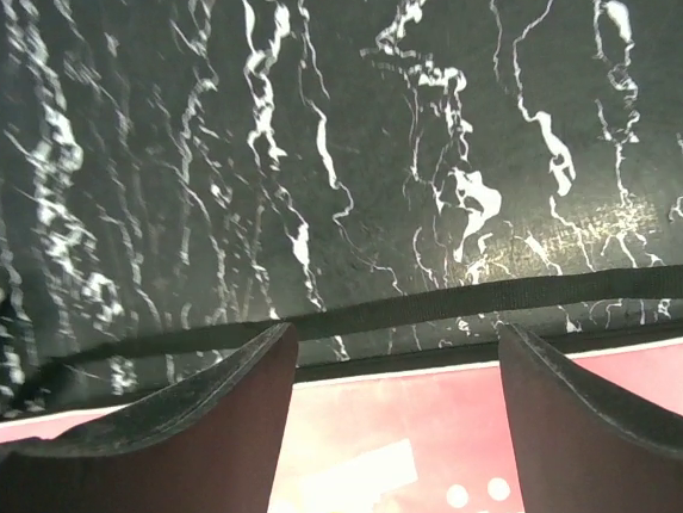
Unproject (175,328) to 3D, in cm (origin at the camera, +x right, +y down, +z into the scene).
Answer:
(-12.5, 5.5, 40.9)

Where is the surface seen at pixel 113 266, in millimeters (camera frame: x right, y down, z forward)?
(-182, 8, 438)

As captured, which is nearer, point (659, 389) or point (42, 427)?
point (659, 389)

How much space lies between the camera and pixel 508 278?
0.995 ft

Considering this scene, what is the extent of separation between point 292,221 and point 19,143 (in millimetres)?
287

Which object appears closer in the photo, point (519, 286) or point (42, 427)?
point (519, 286)

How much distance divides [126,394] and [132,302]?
7.3cm

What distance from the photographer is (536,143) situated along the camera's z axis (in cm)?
29.9

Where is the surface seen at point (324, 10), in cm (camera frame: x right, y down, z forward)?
(-1.0, -17.1, 36.5)

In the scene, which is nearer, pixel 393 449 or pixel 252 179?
pixel 393 449

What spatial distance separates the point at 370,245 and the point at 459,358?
95 millimetres

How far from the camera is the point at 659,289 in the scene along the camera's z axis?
10.48 inches

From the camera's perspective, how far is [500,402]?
28.0 centimetres

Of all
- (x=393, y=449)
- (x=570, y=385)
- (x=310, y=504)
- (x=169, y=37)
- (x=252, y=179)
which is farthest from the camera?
(x=169, y=37)

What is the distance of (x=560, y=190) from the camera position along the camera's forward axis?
0.29 m

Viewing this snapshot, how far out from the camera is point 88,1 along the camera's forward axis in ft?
1.51

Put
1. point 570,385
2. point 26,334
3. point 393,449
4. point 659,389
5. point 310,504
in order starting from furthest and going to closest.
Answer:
point 26,334 > point 310,504 > point 393,449 > point 659,389 > point 570,385

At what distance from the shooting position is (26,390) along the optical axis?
1.562ft

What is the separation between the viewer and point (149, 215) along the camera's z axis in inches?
16.70

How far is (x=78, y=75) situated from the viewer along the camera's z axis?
18.23 inches

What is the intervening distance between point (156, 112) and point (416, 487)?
0.34 m

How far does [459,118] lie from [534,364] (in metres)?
0.24

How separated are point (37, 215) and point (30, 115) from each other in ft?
0.29
